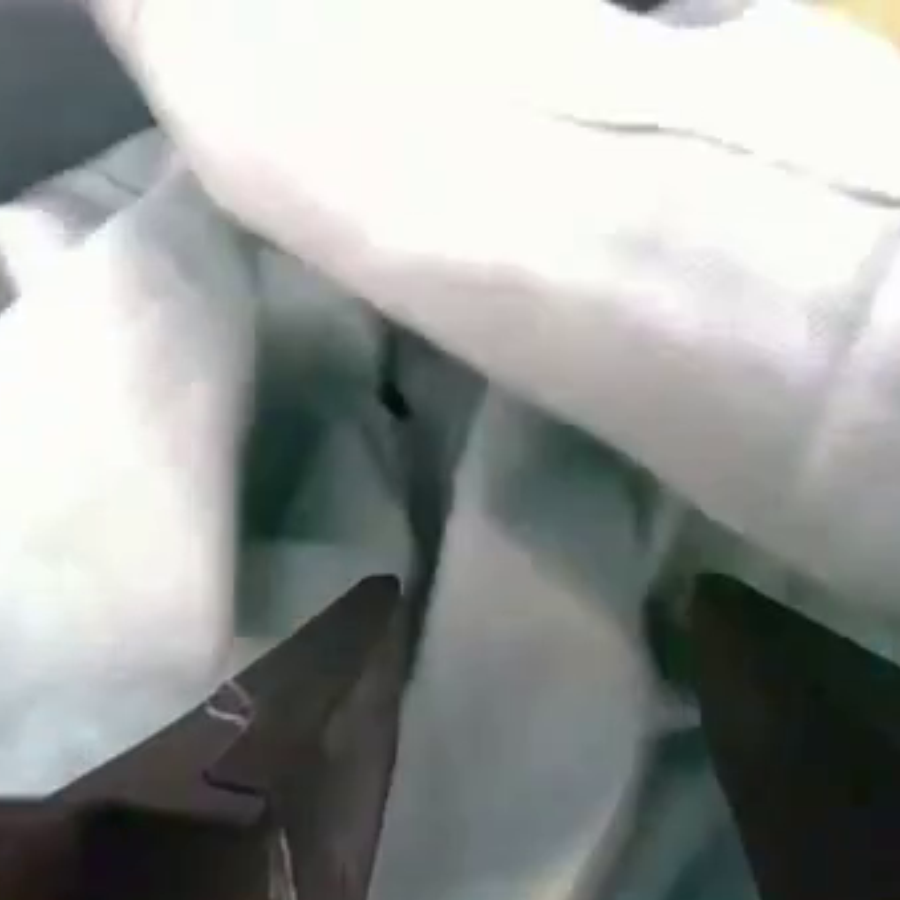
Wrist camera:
**Question:** Is the fingertip distance to the light blue towel located at (755, 346) shorter than 2.7 cm? Return JSON.
**Answer:** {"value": false}

